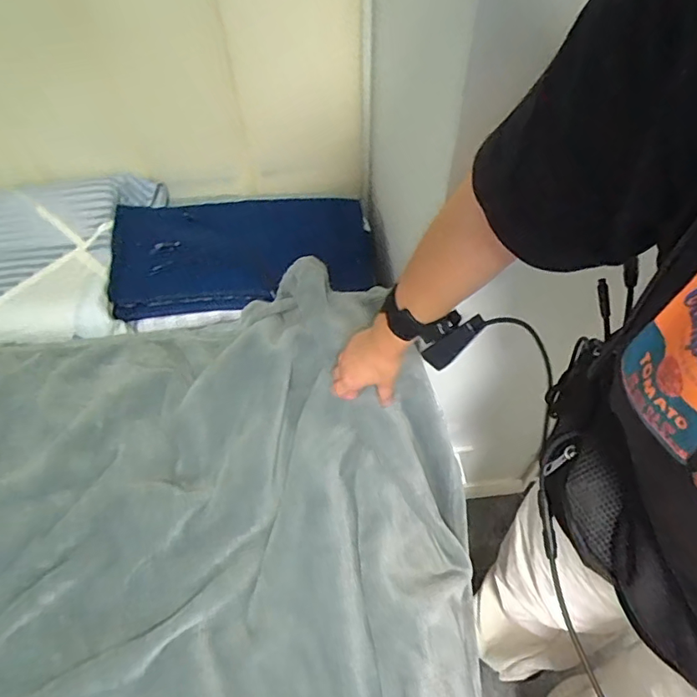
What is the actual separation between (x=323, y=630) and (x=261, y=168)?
92.0 cm

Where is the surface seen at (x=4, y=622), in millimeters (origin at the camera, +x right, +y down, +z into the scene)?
(-420, 335, 625)

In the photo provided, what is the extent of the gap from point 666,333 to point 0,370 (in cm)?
88.8

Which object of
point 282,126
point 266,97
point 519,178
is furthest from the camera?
point 282,126

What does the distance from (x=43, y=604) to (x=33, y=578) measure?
0.120 ft

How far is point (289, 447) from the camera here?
2.321ft

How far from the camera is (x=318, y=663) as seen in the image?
1.959 ft

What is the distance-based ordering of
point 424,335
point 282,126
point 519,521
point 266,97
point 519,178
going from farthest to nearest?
point 282,126 > point 266,97 > point 519,521 > point 424,335 > point 519,178

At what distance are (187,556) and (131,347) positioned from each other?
353mm

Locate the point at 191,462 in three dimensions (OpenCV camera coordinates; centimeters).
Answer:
(-20.9, 15.2, 68.1)

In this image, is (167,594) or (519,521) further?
(519,521)

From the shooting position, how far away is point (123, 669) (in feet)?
1.936

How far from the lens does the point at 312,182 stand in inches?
49.71

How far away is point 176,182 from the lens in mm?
1110

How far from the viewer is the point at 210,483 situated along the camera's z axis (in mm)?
676

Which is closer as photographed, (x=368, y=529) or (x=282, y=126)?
(x=368, y=529)

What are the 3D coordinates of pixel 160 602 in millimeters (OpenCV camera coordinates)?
(-229, 309, 621)

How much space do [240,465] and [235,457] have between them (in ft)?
0.040

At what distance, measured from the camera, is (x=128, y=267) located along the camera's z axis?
0.955 m

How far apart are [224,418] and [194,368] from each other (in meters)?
0.125

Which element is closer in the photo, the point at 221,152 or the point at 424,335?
the point at 424,335

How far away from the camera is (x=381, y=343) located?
1.865ft

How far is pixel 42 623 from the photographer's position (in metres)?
0.619
